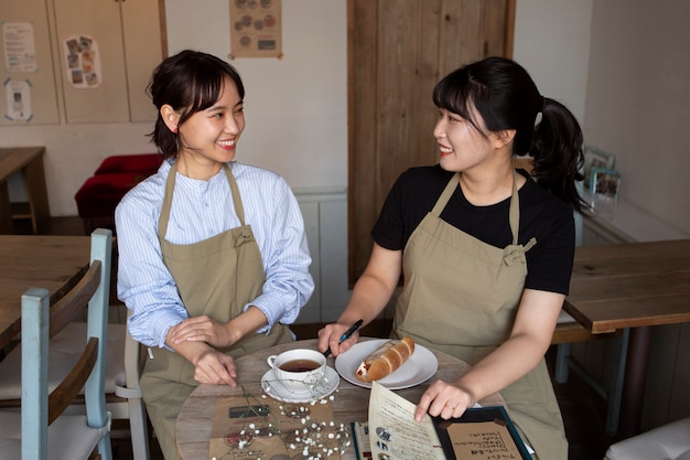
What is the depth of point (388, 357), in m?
1.487
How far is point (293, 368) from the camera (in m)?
1.463
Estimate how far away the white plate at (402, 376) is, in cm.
154.2
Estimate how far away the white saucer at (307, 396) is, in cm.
143.9
